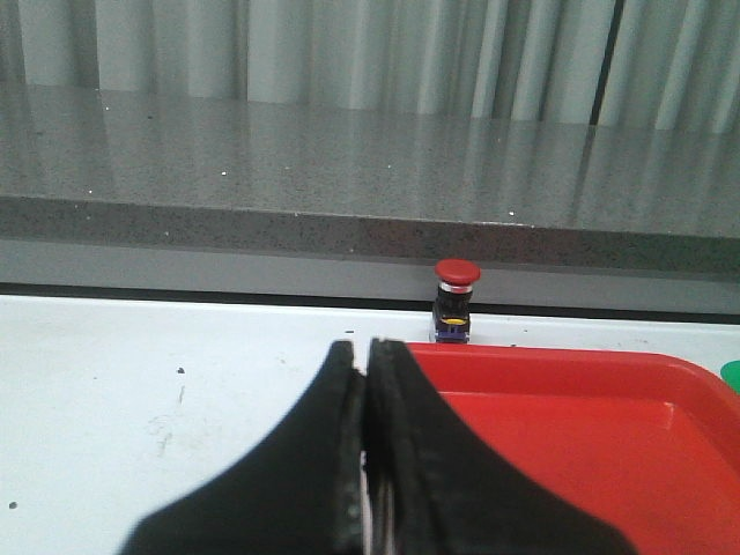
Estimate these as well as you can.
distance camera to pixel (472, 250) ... 21.0 in.
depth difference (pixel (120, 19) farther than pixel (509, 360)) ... 22.5 in.
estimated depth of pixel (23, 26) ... 39.3 in.
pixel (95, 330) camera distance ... 19.0 in.
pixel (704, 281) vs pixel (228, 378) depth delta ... 5.0 in.
